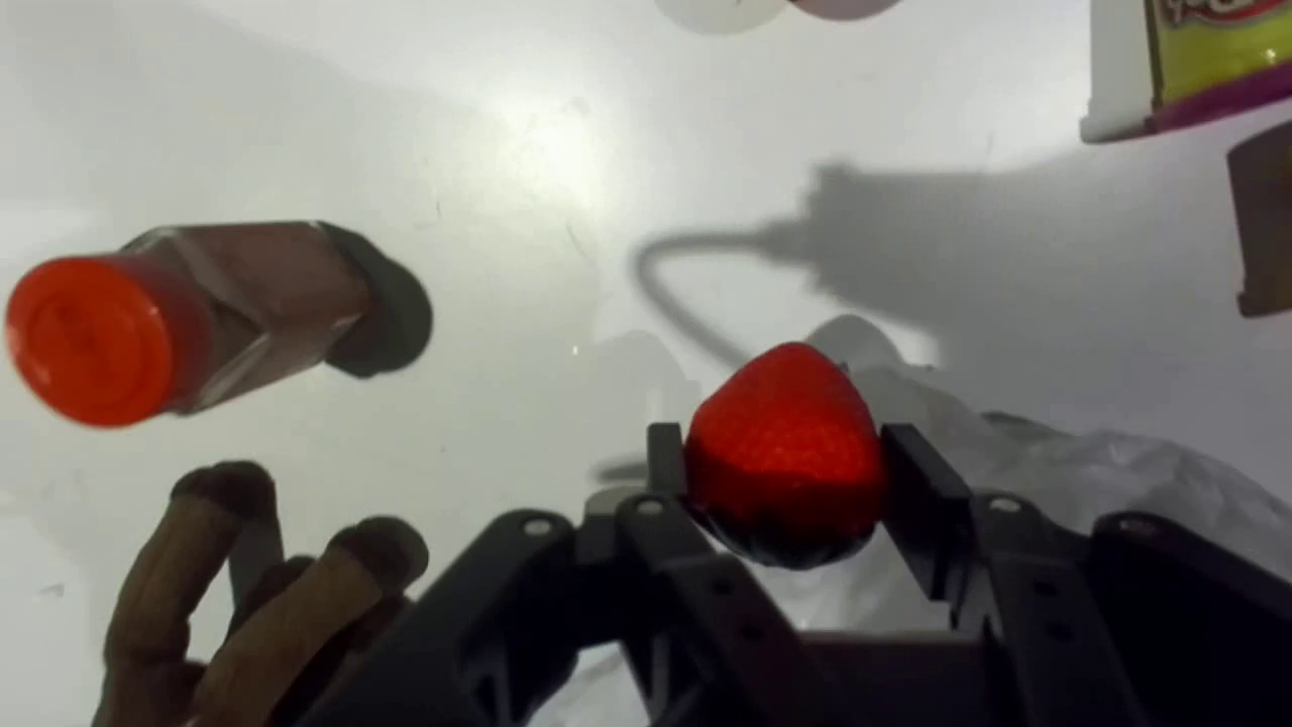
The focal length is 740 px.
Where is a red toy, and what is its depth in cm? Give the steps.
Location: (786, 443)
Edge pixels: (718, 389), (863, 546)
Apparent size = √((863 - 718)² + (546 - 389)²) = 214 px
True size ≈ 4.4 cm
Depth = focal length · true size / apparent size = 740 · 4.4 / 214 = 15.2 cm
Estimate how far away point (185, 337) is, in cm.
18.1
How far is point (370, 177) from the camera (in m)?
0.270
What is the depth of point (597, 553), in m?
0.119
